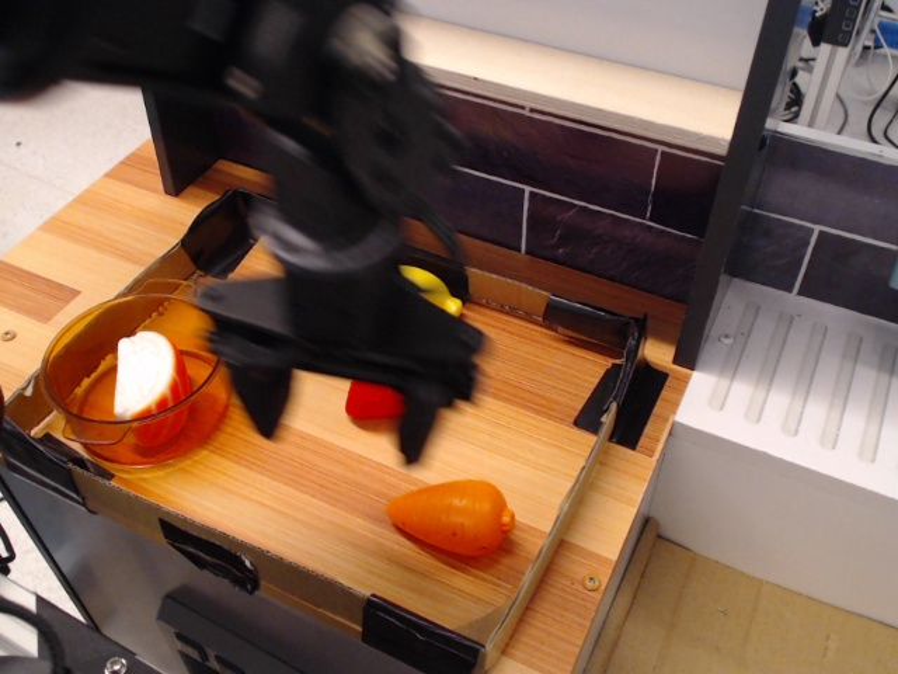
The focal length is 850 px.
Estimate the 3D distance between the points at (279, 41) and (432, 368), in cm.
13.6
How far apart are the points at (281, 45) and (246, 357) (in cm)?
13.9
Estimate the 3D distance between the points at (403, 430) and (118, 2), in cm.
18.6
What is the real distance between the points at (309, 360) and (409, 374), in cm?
3.7
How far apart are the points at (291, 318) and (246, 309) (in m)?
0.02
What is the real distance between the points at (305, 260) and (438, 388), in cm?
7.1
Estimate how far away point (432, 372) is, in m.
0.29
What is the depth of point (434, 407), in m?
0.29
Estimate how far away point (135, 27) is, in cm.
15.5
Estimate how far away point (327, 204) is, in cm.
22.7
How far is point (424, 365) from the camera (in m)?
0.29
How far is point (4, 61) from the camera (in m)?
0.13
